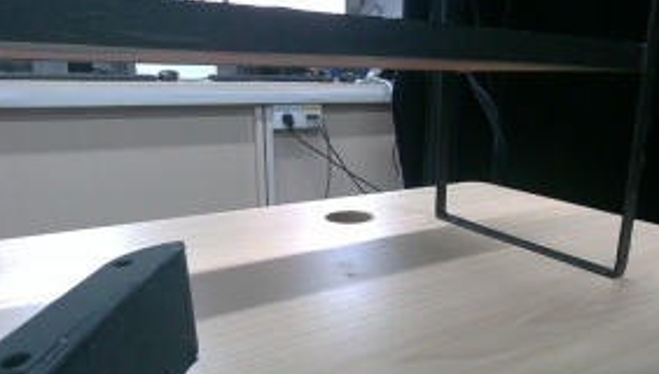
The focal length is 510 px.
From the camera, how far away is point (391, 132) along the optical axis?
194.1cm

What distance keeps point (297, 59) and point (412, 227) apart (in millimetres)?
372

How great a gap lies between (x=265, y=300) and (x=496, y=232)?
31.9 cm

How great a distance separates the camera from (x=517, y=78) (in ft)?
4.53

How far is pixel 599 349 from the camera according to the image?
0.34 m

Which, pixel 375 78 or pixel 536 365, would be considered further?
pixel 375 78

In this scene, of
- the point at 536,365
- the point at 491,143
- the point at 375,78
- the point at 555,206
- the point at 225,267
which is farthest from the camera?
the point at 375,78

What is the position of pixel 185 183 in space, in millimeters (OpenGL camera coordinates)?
(-441, 8, -1648)

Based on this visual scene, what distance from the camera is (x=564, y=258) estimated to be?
1.704 ft

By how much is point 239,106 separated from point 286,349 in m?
1.42

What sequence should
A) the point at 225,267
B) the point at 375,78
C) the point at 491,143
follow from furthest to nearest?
the point at 375,78
the point at 491,143
the point at 225,267

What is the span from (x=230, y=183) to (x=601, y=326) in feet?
4.76

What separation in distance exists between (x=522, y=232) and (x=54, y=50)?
0.54 meters

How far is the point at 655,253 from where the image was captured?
54.9 cm

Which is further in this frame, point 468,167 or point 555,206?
point 468,167

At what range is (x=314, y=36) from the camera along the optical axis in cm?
32.0

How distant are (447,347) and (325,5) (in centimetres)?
196.0

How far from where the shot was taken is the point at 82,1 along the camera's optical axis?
259 mm

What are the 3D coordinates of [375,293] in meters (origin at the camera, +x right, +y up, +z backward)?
(0.042, -0.096, -0.453)

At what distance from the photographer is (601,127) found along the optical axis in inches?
45.58

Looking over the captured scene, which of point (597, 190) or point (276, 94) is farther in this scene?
point (276, 94)

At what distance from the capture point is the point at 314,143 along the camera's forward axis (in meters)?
1.82

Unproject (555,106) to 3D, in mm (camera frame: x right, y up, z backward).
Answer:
(590, 212, -1276)
